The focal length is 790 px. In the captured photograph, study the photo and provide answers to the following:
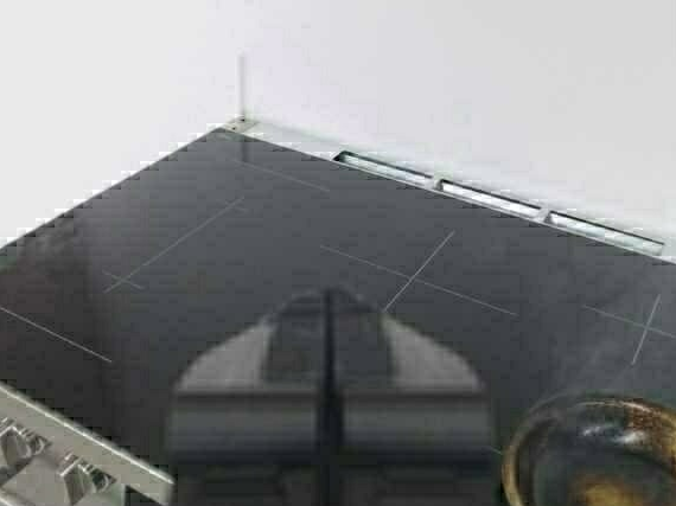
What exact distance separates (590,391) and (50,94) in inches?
34.51

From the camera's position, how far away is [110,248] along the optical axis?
2.593 feet

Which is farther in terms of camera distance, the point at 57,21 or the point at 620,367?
the point at 57,21

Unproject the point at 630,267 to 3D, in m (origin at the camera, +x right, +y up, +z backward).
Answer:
(0.292, -0.014, -0.790)

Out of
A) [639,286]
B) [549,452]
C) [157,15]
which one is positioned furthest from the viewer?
[157,15]

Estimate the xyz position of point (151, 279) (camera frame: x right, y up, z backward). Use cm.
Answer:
(-17.7, -2.5, -75.1)

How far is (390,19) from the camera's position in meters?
0.859

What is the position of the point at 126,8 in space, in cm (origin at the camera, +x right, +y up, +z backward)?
(-27.3, 31.6, -103.3)

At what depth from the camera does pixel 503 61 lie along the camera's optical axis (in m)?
0.822

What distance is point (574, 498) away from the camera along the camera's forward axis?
56.7cm

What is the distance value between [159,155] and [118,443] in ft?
1.544

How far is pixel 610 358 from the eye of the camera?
676 millimetres

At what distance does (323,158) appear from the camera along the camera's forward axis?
0.961 meters

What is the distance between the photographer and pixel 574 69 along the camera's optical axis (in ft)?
2.593

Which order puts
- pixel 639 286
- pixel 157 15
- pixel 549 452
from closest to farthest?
pixel 549 452 → pixel 639 286 → pixel 157 15

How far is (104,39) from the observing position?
1.091 m

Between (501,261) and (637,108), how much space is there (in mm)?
200

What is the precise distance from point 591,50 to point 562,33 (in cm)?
3.2

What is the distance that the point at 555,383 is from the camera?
0.648m

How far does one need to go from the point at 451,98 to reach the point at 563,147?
13.3 cm

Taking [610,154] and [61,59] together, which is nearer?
[610,154]

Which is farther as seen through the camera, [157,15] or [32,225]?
[157,15]

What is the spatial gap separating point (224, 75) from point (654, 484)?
2.278ft
